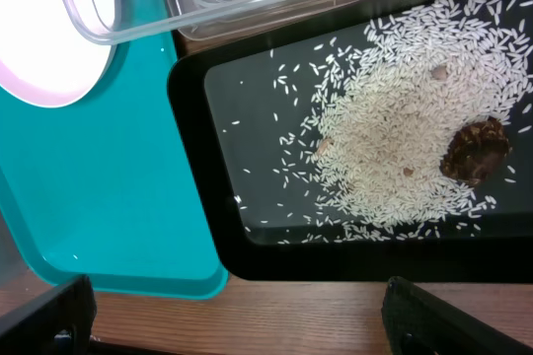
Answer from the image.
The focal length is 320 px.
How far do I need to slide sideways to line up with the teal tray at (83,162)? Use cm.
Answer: Left 16.8 centimeters.
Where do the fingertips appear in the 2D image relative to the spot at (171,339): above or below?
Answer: Above.
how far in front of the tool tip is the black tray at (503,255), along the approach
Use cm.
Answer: Around 10.9 centimeters.
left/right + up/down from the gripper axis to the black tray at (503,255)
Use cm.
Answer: Right 18.7 centimeters, down 7.3 centimeters.
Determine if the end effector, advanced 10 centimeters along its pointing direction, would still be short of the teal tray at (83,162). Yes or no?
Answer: Yes.
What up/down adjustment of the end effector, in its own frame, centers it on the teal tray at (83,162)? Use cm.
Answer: Down 5.8 centimeters.
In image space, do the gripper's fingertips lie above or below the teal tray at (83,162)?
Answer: Below.
